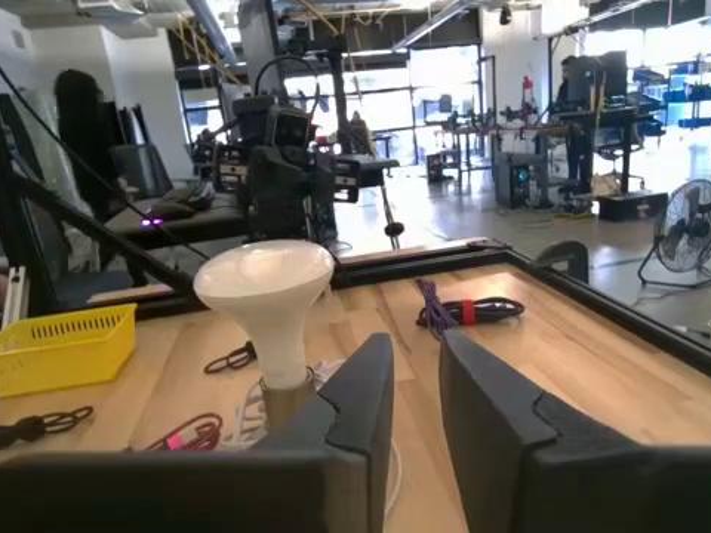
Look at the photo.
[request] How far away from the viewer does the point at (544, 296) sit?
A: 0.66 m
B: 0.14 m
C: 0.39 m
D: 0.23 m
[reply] A
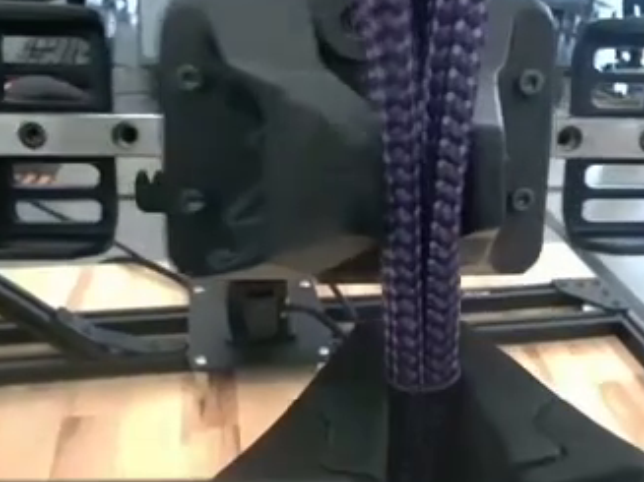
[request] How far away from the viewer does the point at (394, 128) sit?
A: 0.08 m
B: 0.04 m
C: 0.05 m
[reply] A
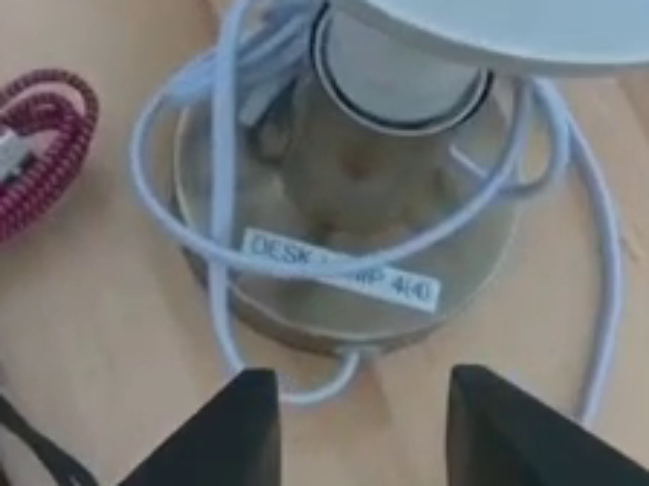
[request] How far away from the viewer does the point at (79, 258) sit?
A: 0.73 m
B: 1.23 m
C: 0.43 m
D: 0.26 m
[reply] D
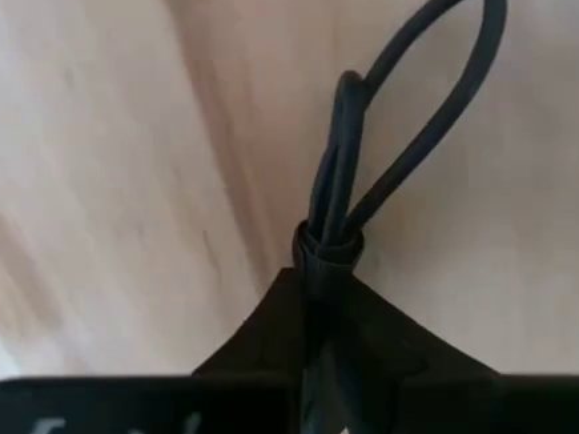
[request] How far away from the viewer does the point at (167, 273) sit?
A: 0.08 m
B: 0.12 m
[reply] B
